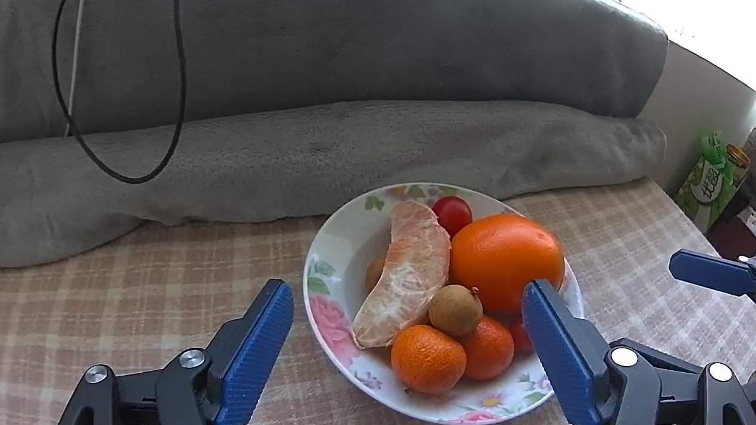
**Question:** Which is the more faraway one, the big orange at (499, 254) or the grey blanket at (294, 165)? Answer in a sentence.
**Answer:** Between the grey blanket at (294, 165) and the big orange at (499, 254), the one that lies farther from the camera is the grey blanket.

**Question:** which one closer to camera, the small brown fruit at (452, 307) or the flowered plate? Answer in a sentence.
**Answer:** Looking at the small brown fruit at (452, 307) and the flowered plate, the camera sits closer to the small brown fruit.

**Question:** What does the small brown fruit at (452, 307) measure across? Answer in a sentence.
**Answer:** Side to side, the width of the small brown fruit at (452, 307) is about 27 mm.

